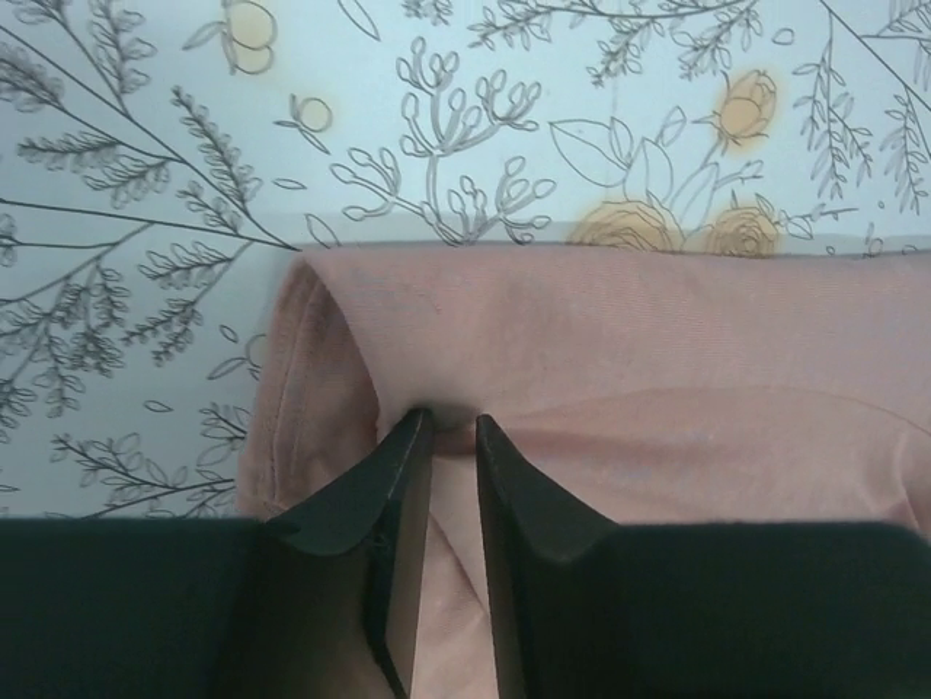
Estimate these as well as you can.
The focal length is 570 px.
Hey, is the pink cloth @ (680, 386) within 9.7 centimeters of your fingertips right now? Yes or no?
Yes.
